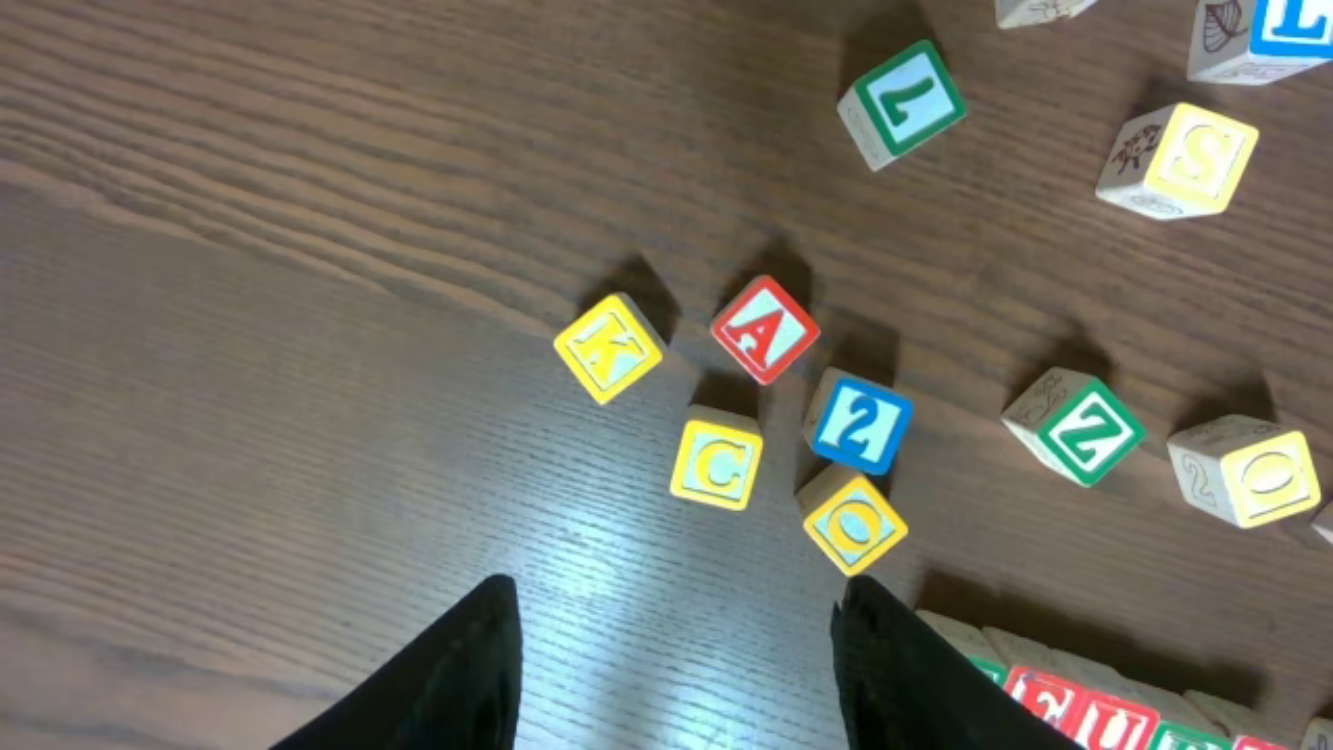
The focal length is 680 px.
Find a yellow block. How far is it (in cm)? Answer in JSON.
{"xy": [854, 523], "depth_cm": 25.3}
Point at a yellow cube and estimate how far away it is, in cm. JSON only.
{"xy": [609, 346], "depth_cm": 24.7}
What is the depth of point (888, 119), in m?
0.23
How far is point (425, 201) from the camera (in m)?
0.27
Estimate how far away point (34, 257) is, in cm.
28.4
